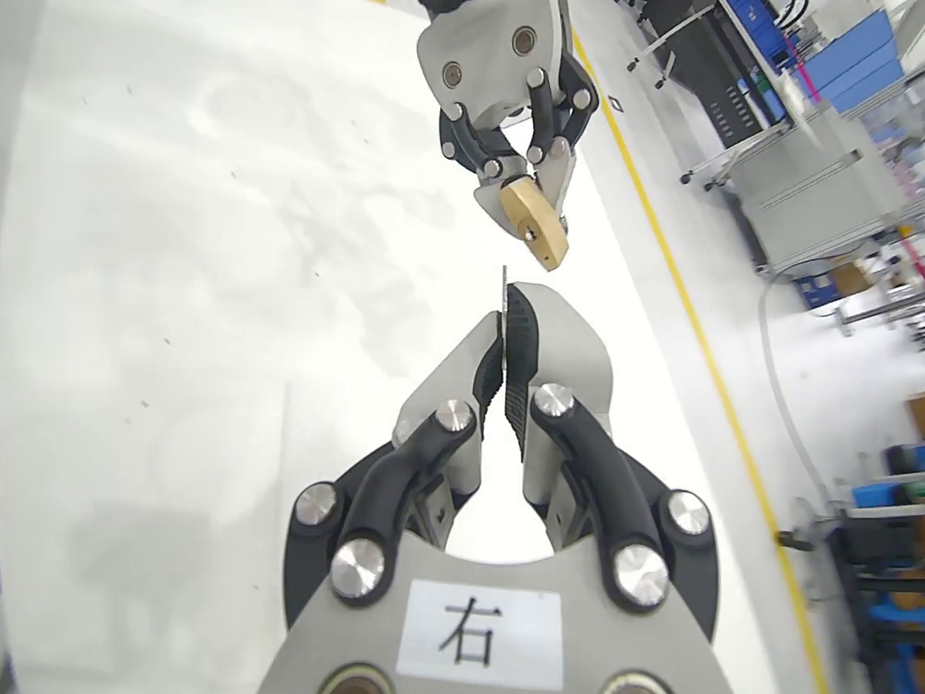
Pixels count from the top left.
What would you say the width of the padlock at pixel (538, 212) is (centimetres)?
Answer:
2.5 centimeters
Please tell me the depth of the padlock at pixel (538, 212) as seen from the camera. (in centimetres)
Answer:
19.8 centimeters
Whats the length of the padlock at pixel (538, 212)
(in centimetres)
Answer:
4.8 centimeters
